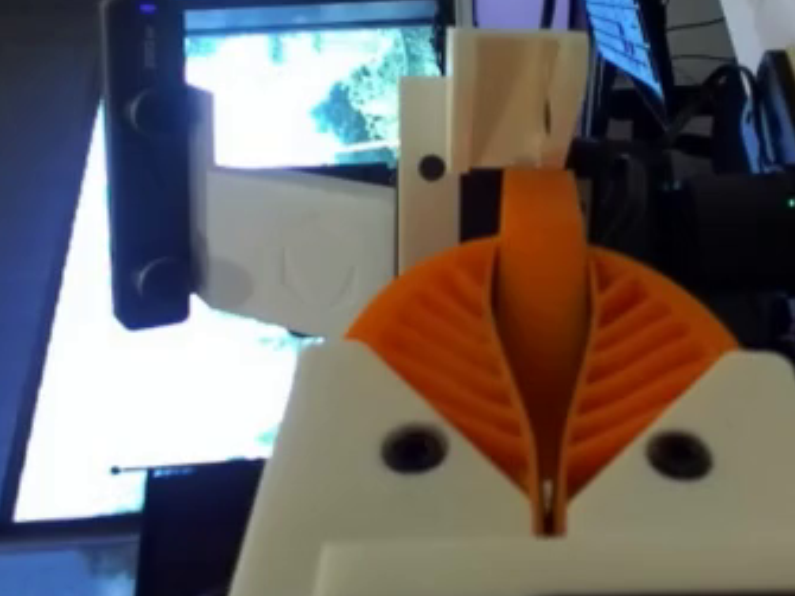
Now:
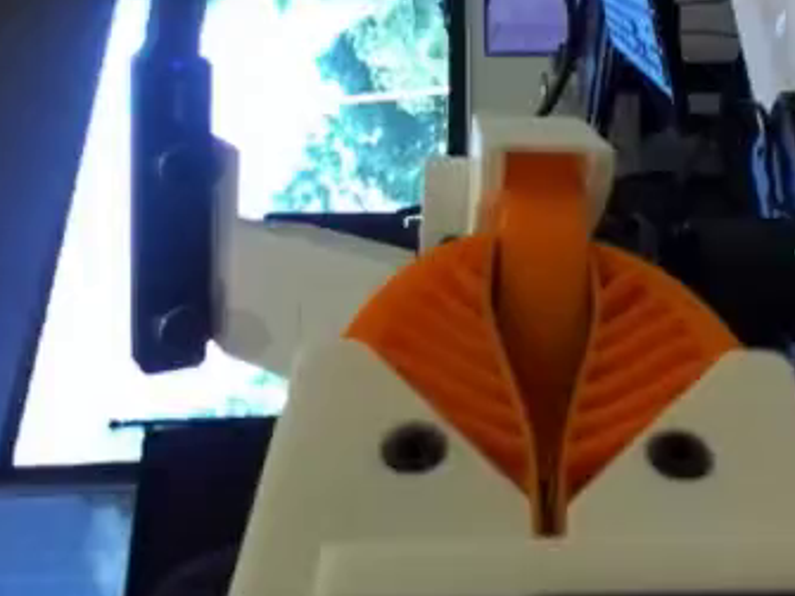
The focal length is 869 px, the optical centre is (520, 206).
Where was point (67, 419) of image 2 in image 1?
[68, 465]
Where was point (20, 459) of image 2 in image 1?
[21, 513]
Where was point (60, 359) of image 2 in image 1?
[61, 408]
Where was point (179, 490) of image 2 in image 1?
[181, 536]
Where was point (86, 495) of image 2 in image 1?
[88, 548]
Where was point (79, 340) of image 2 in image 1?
[80, 388]
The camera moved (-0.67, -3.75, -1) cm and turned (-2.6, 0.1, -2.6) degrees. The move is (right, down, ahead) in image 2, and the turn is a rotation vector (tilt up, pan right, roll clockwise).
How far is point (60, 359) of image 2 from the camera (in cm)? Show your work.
In image 1: (61, 408)
Lens distortion: small
Without the rotation = (61, 408) rotated by (2.6, -0.1, 2.6) degrees = (55, 346)
Parallax in y = 346 - 359 = -13 px
Pixels from centre = 346 - 206 = 140 px
Depth = (focal length × move down - pixels from centre × move ahead) / parallax = (869 × (-3.75) - 140 × (-1)) / (-13) = (-3258.75 - (-140)) / (-13) = -3118.75 / (-13) = 239.9 cm
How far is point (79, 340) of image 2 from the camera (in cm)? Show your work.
In image 1: (80, 388)
Lens distortion: small
Without the rotation = (80, 388) rotated by (2.6, -0.1, 2.6) degrees = (75, 327)
Parallax in y = 327 - 340 = -13 px
Pixels from centre = 327 - 206 = 121 px
Depth = (focal length × move down - pixels from centre × move ahead) / parallax = (869 × (-3.75) - 121 × (-1)) / (-13) = (-3258.75 - (-121)) / (-13) = -3137.75 / (-13) = 241.4 cm
